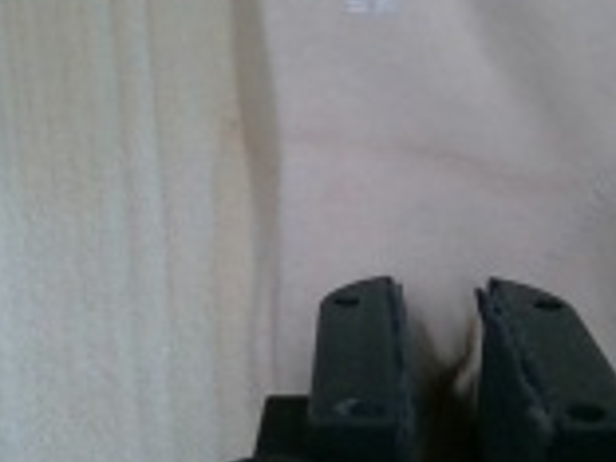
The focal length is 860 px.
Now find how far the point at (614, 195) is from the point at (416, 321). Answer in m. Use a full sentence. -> In the real scene, the point at (416, 321) and the point at (614, 195) are separated by 0.028 m, point to point.
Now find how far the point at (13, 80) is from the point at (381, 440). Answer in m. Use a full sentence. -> In the real scene, the point at (381, 440) and the point at (13, 80) are separated by 0.096 m, point to point.
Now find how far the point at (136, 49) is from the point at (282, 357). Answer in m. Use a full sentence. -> In the real scene, the point at (282, 357) and the point at (136, 49) are separated by 0.062 m, point to point.
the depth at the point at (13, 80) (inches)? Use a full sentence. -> The camera is separated from the point at (13, 80) by 5.4 in.
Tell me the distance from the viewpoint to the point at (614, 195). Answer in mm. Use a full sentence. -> Seen from the camera, the point at (614, 195) lies at a depth of 98 mm.
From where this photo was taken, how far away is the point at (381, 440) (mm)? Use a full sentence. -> From the viewpoint of this photo, the point at (381, 440) is 67 mm away.
